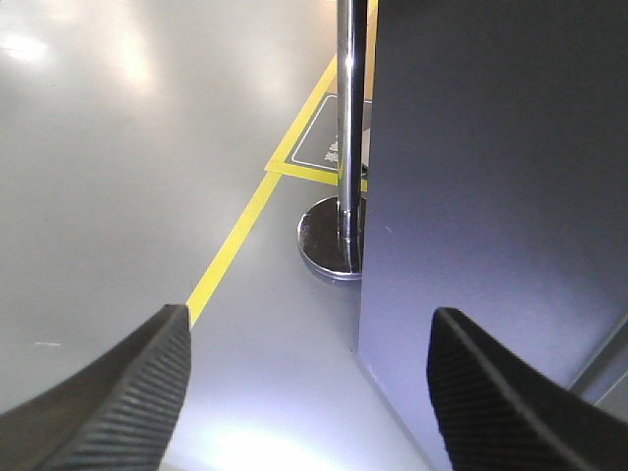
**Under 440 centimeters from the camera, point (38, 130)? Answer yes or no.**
yes

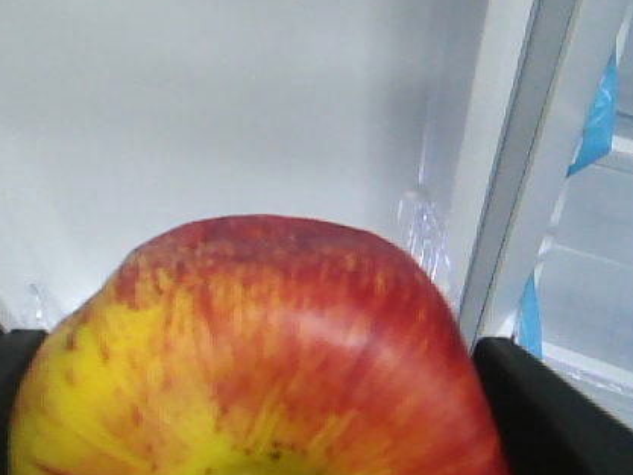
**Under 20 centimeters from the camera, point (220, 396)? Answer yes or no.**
yes

